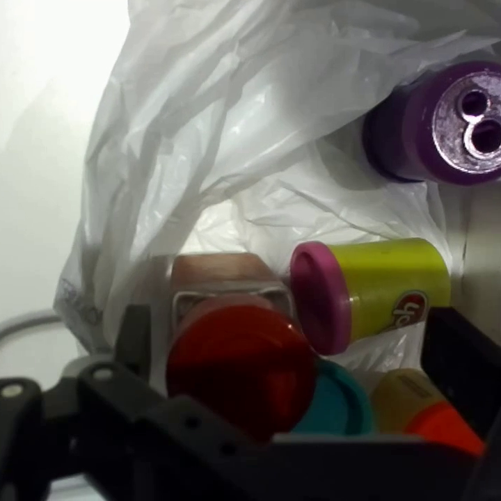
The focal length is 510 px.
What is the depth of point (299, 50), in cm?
21.1
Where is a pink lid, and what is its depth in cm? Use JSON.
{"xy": [319, 287], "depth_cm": 21.4}
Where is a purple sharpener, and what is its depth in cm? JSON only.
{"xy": [449, 131], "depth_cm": 18.4}
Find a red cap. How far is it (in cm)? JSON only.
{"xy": [241, 357], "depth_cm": 14.5}
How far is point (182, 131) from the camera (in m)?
0.189
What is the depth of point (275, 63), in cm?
21.3
